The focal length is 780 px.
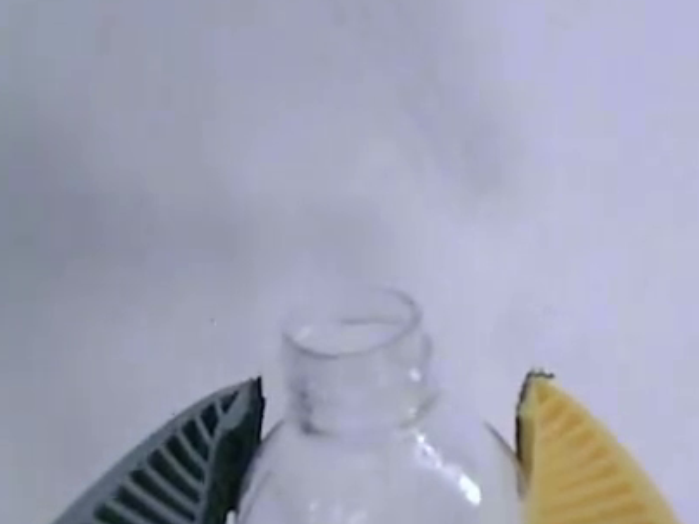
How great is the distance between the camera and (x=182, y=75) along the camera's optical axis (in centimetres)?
16.6

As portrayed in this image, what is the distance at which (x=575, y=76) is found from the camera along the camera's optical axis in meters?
0.17

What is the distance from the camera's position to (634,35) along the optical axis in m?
0.17

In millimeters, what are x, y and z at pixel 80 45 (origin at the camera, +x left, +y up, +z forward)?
(57, 45, 165)

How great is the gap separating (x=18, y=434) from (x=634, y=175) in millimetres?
147

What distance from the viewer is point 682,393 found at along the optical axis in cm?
18.2

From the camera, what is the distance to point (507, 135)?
0.562ft

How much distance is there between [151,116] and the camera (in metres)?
0.17

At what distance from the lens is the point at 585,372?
0.591 feet

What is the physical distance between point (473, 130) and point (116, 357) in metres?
0.09

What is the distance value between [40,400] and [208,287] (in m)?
0.04

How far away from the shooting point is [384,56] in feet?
0.54

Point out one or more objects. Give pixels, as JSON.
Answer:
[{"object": "clear bottle", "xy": [369, 509]}]

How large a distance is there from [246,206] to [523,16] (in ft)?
0.23

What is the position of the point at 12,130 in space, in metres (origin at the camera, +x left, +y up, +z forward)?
(0.071, 0.028, 0.166)
